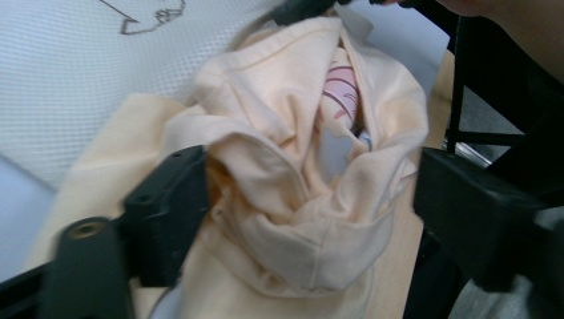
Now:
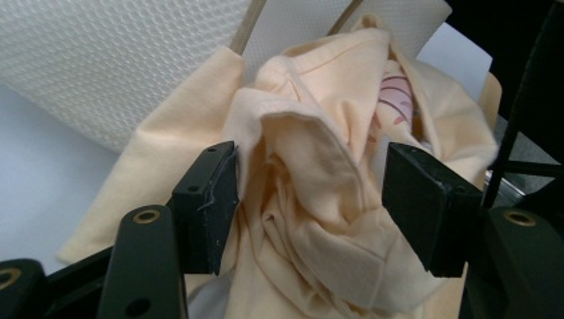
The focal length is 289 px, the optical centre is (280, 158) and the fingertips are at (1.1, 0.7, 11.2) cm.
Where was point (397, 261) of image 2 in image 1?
[331, 246]
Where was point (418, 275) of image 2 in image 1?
[350, 256]
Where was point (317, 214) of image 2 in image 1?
[261, 208]
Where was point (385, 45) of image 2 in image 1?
[333, 34]
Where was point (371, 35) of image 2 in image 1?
[320, 24]
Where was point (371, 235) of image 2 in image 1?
[309, 225]
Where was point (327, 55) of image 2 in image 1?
[275, 46]
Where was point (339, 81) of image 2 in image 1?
[286, 74]
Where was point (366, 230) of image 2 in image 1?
[305, 220]
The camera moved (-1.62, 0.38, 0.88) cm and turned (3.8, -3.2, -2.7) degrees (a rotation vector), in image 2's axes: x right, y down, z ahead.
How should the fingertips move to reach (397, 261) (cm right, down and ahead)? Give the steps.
Match in image 1: (331, 246)
Lens distortion: small
With the camera's turn undone = (331, 246) rotated by (-3.8, 3.2, 2.7) degrees = (344, 271)
Parallax in x = 344 - 397 = -53 px
Pixels from centre = 344 - 280 = 64 px
Depth = (focal length · move right - pixels from centre · move ahead) / parallax = (289 · (-1.62) - 64 · 0.88) / (-53) = (-468.18 - 56.32) / (-53) = -524.5 / (-53) = 9.9 cm
Right of the camera = (x - centre x) · depth / focal length = (397 - 280) · 9.9 / 289 = 4.0 cm
Down from the camera = (y - centre y) · depth / focal length = (261 - 158) · 9.9 / 289 = 3.5 cm
Offset = (right, down, depth) - fingertips = (4.0, 3.5, 9.9) - (1.1, 0.7, 11.2) = (2.9, 2.8, -1.3) cm
Between the fingers? no
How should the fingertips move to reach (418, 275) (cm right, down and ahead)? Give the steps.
Match in image 1: (350, 256)
Lens distortion: small
With the camera's turn undone = (350, 256) rotated by (-3.8, 3.2, 2.7) degrees = (364, 283)
Parallax in x = 364 - 418 = -54 px
Pixels from centre = 364 - 280 = 84 px
Depth = (focal length · move right - pixels from centre · move ahead) / parallax = (289 · (-1.62) - 84 · 0.88) / (-54) = (-468.18 - 73.92) / (-54) = -542.1 / (-54) = 10.0 cm
Right of the camera = (x - centre x) · depth / focal length = (418 - 280) · 10.0 / 289 = 4.8 cm
Down from the camera = (y - centre y) · depth / focal length = (275 - 158) · 10.0 / 289 = 4.0 cm
Offset = (right, down, depth) - fingertips = (4.8, 4.0, 10.0) - (1.1, 0.7, 11.2) = (3.7, 3.3, -1.2) cm
Between the fingers? no
